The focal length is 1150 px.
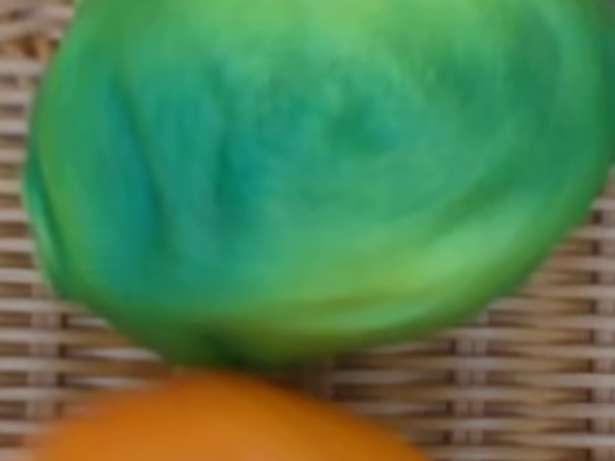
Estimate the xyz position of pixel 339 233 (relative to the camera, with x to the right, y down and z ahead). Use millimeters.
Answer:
(4, 0, 144)

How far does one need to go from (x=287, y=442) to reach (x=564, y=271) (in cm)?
7.8

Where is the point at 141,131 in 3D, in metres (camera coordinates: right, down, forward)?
(-0.021, -0.013, 0.148)

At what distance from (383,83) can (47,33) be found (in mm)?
74

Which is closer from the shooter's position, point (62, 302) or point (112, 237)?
point (112, 237)

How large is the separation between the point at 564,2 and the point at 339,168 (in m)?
0.04

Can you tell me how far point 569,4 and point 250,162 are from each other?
5.1 centimetres

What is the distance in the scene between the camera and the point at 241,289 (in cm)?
14.6

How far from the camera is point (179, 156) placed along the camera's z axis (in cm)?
14.5

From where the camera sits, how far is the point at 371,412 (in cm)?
19.7

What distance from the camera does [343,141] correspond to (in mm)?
144

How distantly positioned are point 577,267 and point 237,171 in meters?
0.08

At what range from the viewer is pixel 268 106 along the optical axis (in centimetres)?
14.4

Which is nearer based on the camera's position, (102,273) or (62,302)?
(102,273)

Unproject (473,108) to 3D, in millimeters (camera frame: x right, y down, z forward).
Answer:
(20, -15, 148)

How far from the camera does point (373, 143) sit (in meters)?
0.14

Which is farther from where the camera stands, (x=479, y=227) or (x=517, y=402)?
(x=517, y=402)

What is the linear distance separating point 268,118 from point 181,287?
0.02 m

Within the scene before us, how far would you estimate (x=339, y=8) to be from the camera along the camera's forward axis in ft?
0.48

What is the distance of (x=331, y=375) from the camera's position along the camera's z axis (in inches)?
7.75

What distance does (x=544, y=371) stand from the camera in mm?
202
